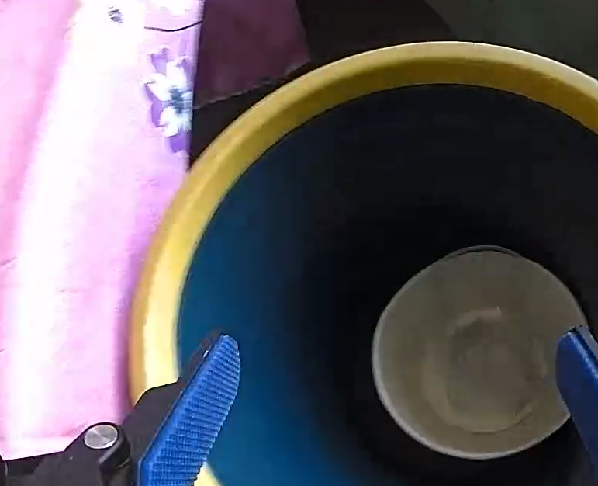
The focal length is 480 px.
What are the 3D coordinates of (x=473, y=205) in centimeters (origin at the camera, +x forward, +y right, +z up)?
(23.9, 9.1, 2.0)

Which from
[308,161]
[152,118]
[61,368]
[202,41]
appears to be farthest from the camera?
[202,41]

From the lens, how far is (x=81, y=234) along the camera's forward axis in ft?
0.626

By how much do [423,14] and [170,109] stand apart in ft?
2.866

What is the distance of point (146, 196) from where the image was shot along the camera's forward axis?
0.238 meters

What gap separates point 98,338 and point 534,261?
0.750 ft

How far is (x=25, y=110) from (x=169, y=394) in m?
0.199

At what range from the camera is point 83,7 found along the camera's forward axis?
0.239m

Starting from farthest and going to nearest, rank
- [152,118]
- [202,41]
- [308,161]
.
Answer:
[202,41] > [152,118] > [308,161]

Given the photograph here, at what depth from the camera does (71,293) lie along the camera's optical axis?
179 mm

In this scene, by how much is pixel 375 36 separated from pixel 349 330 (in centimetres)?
87.6

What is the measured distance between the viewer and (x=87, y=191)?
0.655 feet

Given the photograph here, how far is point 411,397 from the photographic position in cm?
27.9

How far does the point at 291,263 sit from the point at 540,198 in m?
0.132

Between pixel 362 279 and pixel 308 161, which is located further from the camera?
pixel 362 279

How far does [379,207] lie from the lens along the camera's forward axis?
0.839ft

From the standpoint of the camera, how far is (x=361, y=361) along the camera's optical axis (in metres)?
0.287

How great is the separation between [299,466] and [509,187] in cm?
17.1

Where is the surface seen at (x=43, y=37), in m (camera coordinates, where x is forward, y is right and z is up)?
(0.249, -0.166, 0.122)

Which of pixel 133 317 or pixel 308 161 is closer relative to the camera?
pixel 133 317

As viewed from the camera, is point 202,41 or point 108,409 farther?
point 202,41

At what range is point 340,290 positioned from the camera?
10.95 inches

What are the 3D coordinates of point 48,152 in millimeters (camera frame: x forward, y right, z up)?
(195, -117, 38)
